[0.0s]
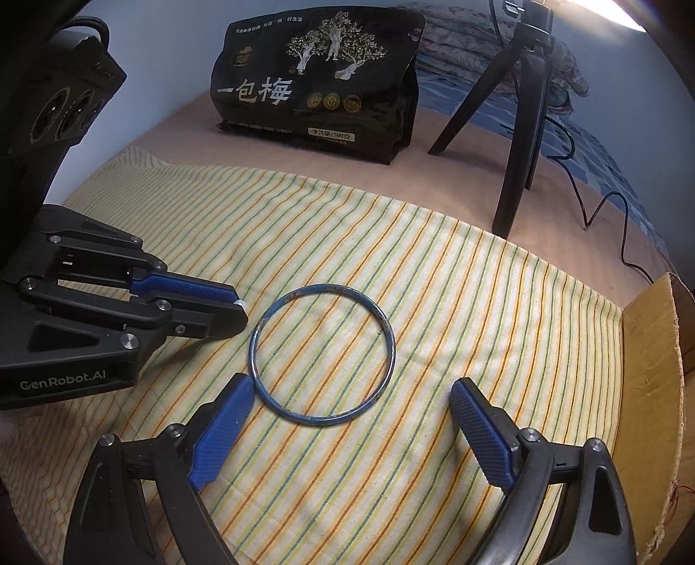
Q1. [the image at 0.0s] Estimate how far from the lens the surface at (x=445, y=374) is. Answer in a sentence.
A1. It's 0.118 meters away.

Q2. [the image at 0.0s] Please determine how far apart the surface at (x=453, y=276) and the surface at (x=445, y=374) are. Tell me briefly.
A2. Roughly 0.059 meters.

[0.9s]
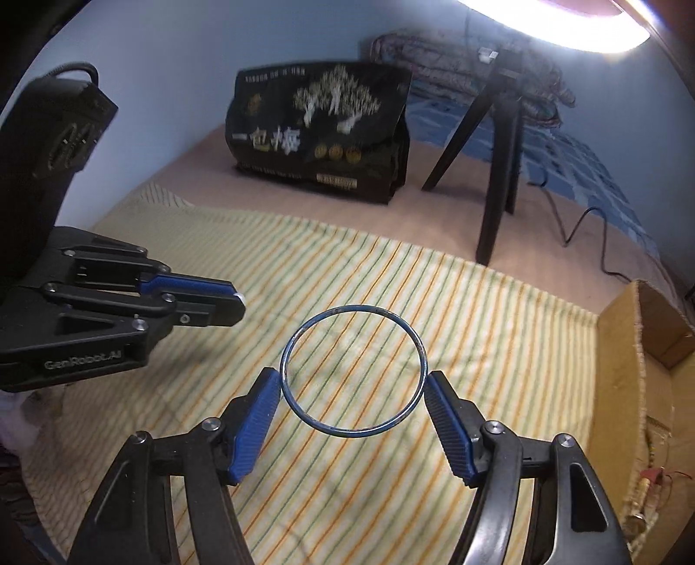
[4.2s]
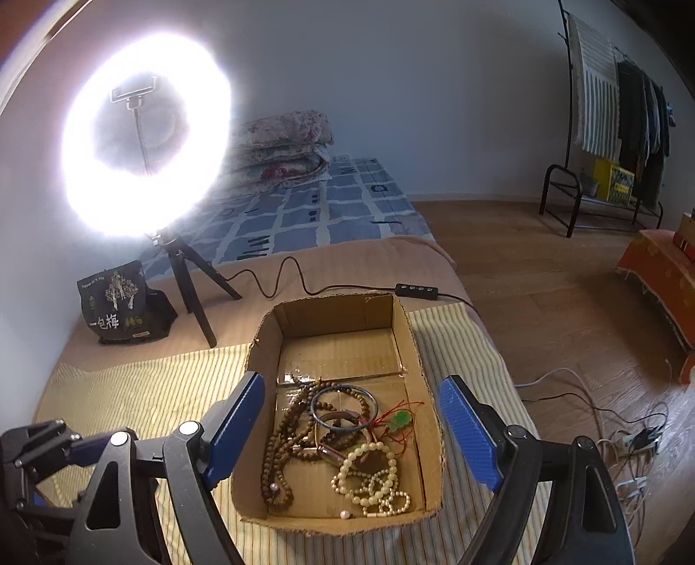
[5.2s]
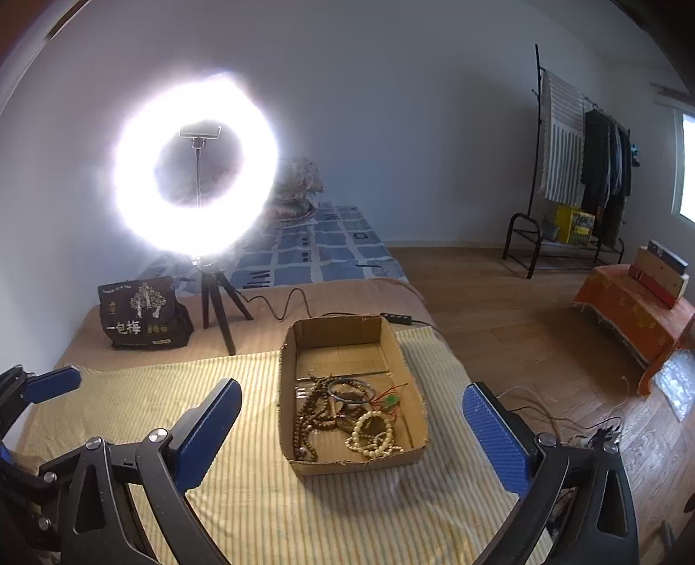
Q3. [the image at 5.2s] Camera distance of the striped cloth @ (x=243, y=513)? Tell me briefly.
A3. Roughly 0.228 meters from the viewpoint.

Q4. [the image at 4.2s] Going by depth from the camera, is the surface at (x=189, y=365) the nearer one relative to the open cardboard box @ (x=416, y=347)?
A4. Nope

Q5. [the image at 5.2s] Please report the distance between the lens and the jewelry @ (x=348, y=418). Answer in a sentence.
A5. I'd say 0.330 meters.

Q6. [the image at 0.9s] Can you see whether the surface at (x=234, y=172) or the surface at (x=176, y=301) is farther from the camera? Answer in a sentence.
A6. The surface at (x=234, y=172) is further away.

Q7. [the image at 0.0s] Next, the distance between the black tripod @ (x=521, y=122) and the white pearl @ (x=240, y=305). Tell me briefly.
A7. Roughly 0.219 meters.

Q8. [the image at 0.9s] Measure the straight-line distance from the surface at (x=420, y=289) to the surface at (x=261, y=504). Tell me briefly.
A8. Around 0.181 meters, point to point.

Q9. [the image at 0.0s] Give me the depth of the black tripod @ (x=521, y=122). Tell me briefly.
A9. About 0.128 meters from the camera.

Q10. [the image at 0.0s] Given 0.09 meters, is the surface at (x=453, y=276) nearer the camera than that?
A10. Nope

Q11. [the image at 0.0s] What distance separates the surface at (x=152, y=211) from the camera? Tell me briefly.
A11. Maybe 0.177 meters.

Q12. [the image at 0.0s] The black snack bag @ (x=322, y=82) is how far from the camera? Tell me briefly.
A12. Estimated at 0.178 meters.

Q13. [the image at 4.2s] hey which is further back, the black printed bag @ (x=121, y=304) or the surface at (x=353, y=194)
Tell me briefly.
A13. Probably the surface at (x=353, y=194).

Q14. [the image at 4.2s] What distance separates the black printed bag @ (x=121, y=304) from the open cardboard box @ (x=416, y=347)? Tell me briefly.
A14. Just about 0.509 meters.

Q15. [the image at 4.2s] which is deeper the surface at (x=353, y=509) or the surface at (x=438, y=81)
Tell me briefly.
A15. Farther: the surface at (x=438, y=81)

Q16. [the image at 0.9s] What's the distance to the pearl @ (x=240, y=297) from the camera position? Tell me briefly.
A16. Close to 0.145 meters.

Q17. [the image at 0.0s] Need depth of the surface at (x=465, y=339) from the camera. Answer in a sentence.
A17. That's 0.126 meters.

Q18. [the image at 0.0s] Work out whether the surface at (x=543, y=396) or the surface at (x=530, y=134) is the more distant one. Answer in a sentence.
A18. The surface at (x=530, y=134) is deeper.

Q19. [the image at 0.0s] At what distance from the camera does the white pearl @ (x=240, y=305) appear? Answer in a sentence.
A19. The white pearl @ (x=240, y=305) sits about 0.126 meters away.

